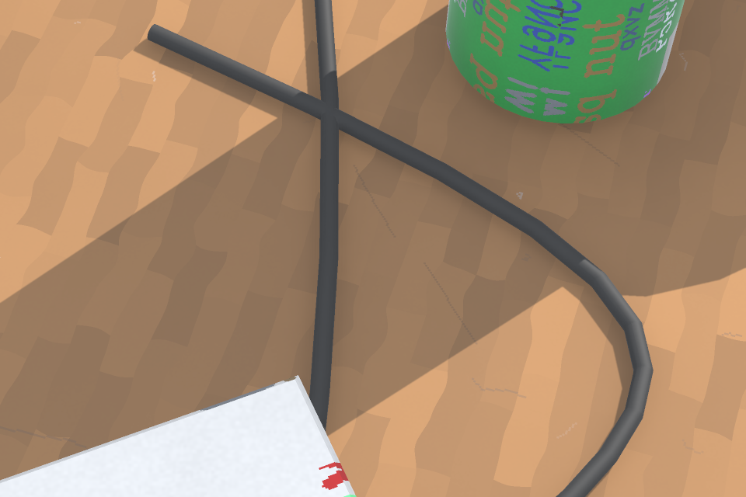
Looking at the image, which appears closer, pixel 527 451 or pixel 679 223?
pixel 527 451

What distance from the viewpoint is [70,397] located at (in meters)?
0.470

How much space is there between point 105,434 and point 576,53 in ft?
0.516

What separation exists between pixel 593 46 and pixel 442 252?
6.7 centimetres

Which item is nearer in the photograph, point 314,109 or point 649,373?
point 649,373

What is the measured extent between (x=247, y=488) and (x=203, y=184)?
0.292 meters

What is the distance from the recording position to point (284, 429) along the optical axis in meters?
0.227

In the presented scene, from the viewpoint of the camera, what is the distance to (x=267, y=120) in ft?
1.715

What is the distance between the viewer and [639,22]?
1.607 feet

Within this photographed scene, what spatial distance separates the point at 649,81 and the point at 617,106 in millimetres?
11

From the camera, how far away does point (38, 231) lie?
0.498m

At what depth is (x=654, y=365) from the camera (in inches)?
19.05

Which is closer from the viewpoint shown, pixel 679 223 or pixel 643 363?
pixel 643 363

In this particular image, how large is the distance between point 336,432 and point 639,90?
0.433 ft

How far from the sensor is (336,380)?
0.477 m

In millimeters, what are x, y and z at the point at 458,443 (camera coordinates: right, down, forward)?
(21, 49, 468)

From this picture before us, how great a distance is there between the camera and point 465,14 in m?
0.510

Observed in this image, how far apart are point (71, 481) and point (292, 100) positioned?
1.012 ft

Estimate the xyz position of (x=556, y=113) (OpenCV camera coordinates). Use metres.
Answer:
(0.050, -0.037, 0.516)

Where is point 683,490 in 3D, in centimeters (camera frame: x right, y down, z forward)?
(7.7, 6.0, 46.4)

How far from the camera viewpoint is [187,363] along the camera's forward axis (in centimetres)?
47.8
